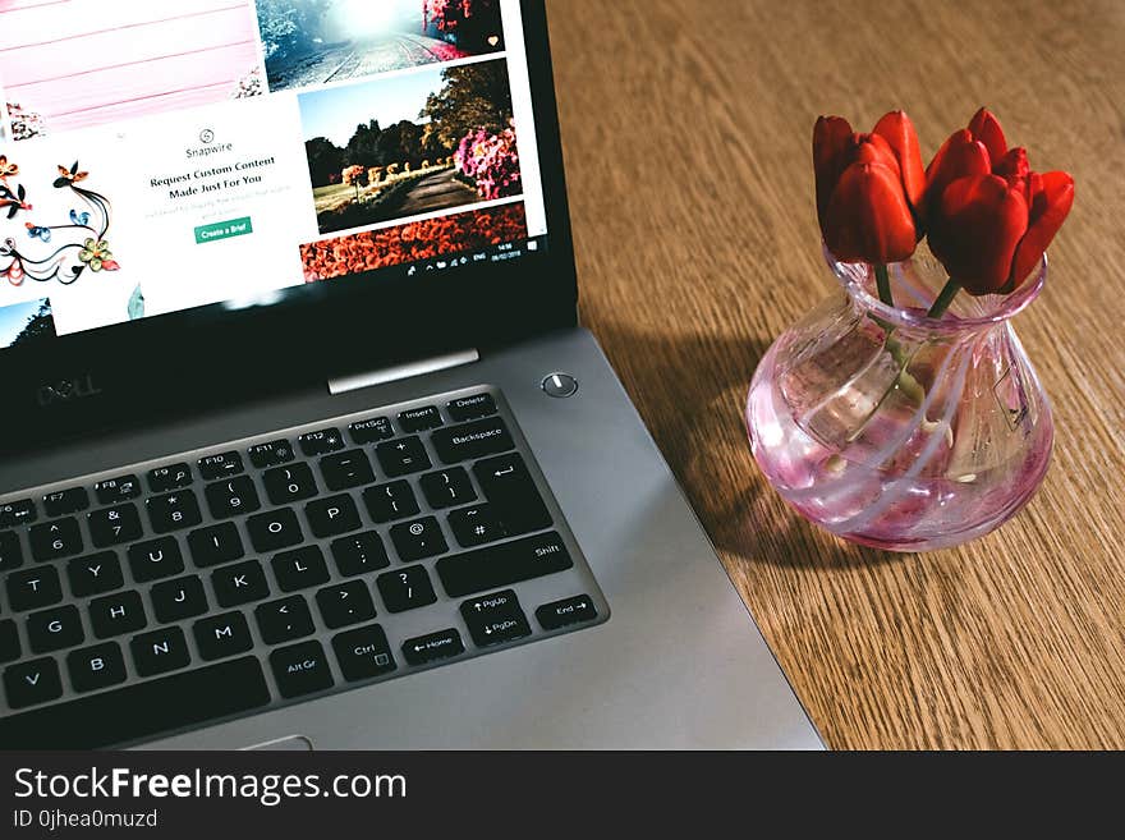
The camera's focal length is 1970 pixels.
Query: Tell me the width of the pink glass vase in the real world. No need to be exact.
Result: The pink glass vase: about 0.09 m.
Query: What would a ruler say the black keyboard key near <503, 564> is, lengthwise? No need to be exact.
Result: around 0.04 m
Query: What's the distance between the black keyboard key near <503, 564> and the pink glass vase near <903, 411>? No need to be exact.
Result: Somewhere around 0.13 m.
